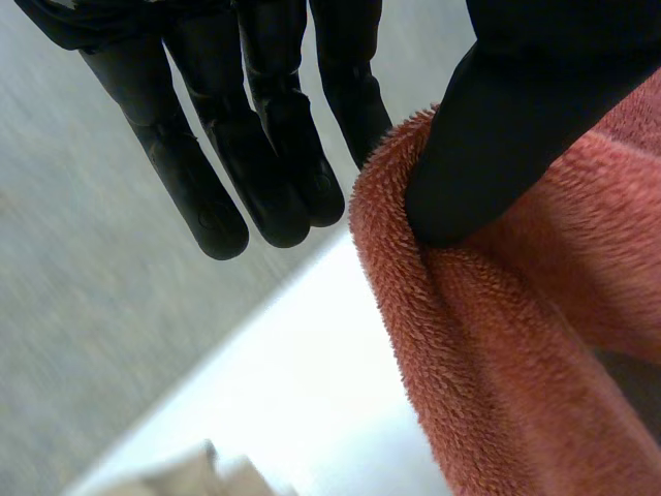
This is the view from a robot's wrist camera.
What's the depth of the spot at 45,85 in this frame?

Close to 24.2 in.

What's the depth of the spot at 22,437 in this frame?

Close to 24.5 in.

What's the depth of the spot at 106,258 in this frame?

Close to 26.0 in.

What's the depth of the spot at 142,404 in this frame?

Close to 27.3 in.

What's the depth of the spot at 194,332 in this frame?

Close to 28.7 in.

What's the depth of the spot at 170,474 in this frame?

Close to 17.4 in.

